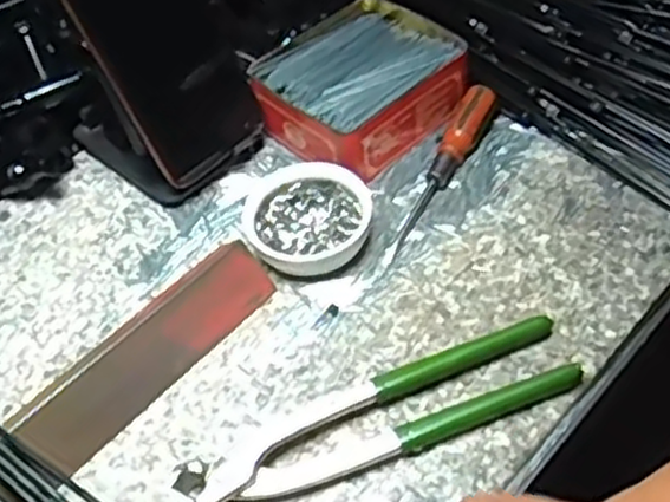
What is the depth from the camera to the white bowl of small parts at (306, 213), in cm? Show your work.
Edges: (241, 218), (372, 218)
True span across the view ≈ 7.7 cm
Apparent span = 372 - 241 = 131 px
Focal length ≈ 850 px
Distance from the camera = focal length * true span / apparent span = 850 * 7.7 / 131 = 50.0 cm
